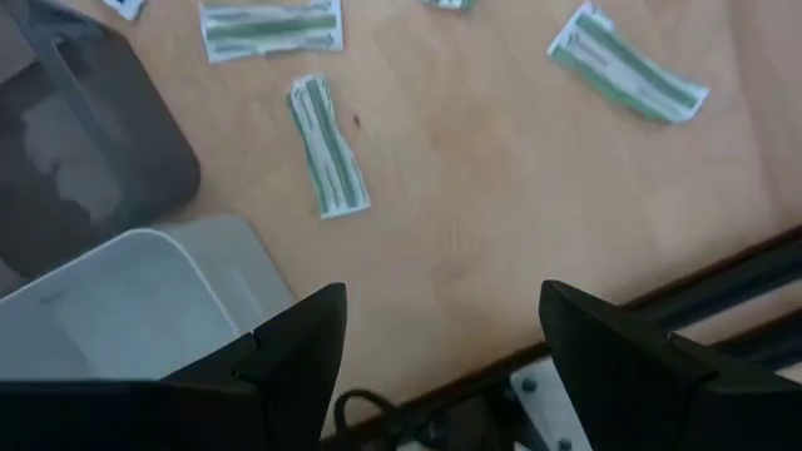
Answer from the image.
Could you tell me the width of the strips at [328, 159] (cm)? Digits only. 2.7
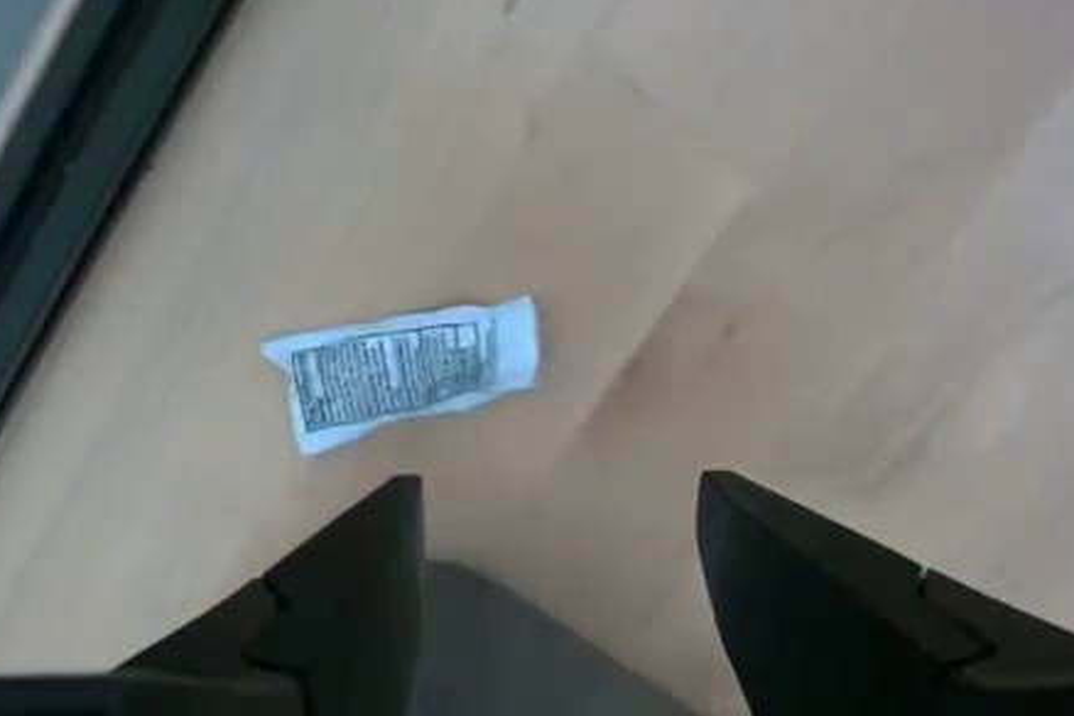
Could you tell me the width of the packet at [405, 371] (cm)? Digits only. 2.3
